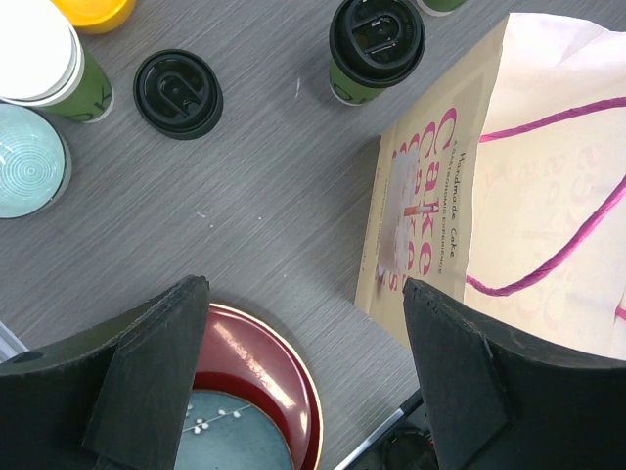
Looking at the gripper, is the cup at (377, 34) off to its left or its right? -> Right.
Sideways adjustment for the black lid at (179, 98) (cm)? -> Left by 13 cm.
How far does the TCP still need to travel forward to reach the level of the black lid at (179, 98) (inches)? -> 11 in.
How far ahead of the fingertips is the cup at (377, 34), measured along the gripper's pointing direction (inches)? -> 11 in.
